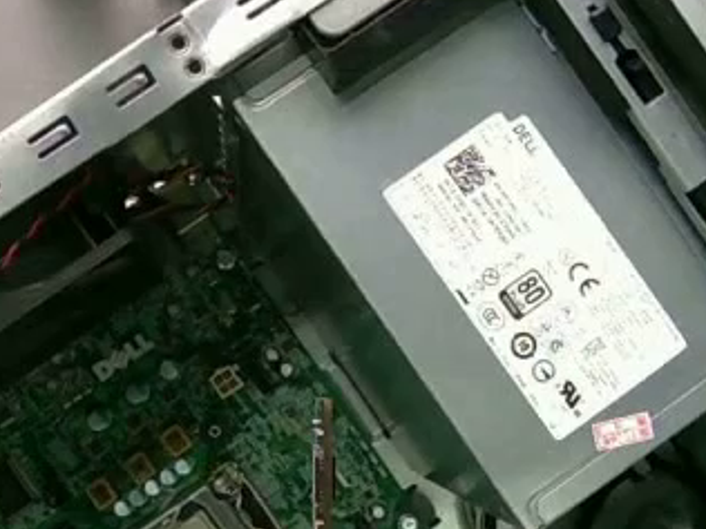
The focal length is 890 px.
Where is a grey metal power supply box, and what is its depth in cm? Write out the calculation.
Position in the image: (490, 257)
Edges: (370, 85), (632, 460)
Size in pixels = √((632 − 370)² + (460 − 85)²) = 457 px
Real size ≈ 11.6 cm
Distance = focal length × real size ÷ size in pixels = 890 × 11.6 ÷ 457 = 22.6 cm
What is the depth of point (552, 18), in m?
0.221
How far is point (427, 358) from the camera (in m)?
0.223
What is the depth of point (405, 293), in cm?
22.4
